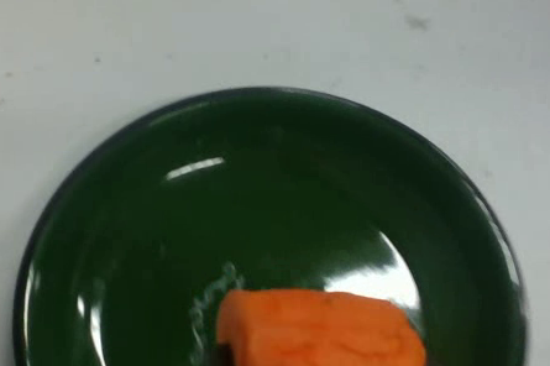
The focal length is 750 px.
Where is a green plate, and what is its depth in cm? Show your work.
Pixel: (250, 188)
Endpoints: (17, 283), (501, 230)
Size in the image = √((501 - 17)² + (283 - 230)²) = 487 px
True size ≈ 21.5 cm
Distance = focal length · true size / size in the image = 750 · 21.5 / 487 = 33.1 cm
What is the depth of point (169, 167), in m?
0.357
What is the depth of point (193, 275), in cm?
34.4
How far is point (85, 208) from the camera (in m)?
0.342
